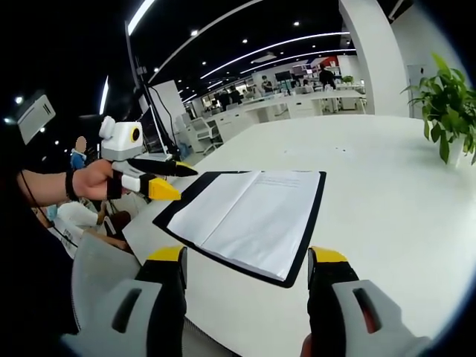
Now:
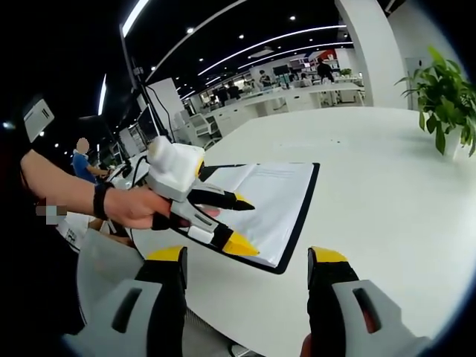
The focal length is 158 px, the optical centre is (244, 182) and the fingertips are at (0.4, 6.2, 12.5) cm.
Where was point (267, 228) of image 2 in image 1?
[274, 240]
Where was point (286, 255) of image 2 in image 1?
[294, 269]
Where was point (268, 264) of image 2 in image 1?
[276, 277]
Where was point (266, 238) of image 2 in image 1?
[273, 251]
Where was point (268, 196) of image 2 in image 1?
[274, 206]
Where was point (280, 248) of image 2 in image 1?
[288, 261]
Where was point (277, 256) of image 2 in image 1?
[285, 269]
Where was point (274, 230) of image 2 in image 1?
[281, 242]
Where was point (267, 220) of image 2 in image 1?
[274, 232]
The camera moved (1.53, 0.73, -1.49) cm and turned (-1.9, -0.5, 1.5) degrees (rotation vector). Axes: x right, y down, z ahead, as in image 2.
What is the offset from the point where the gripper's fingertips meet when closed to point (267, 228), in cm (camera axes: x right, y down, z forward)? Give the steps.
In image 1: (274, 240)
Lens distortion: small
Without the rotation = (274, 240) rotated by (1.9, 0.5, -1.5) degrees = (277, 233)
Shift in x = 277 - 267 = 10 px
Pixels from centre = 277 - 244 = 33 px
Depth = (focal length · move right - pixels from centre · move ahead) / shift = (158 · 1.53 - 33 · (-1.49)) / 10 = (241.74 - (-49.17)) / 10 = 290.91 / 10 = 29.1 cm
Right of the camera ≈ 4.6 cm
Down from the camera ≈ 8.9 cm
From the fingertips = (right, down, depth) - fingertips = (4.6, 8.9, 29.1) - (0.4, 6.2, 12.5) = (4.2, 2.7, 16.6) cm
Would the fingertips close on that exact spot? no
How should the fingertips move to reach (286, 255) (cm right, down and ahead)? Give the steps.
In image 1: (294, 269)
Lens distortion: too large to triangulate
Depth by eye ≈ 23.1 cm
Right of the camera ≈ 7.0 cm
Down from the camera ≈ 12.0 cm
From the fingertips = (right, down, depth) - fingertips = (7.0, 12.0, 23.1) - (0.4, 6.2, 12.5) = (6.6, 5.8, 10.6) cm
Would the fingertips close on that exact spot? no
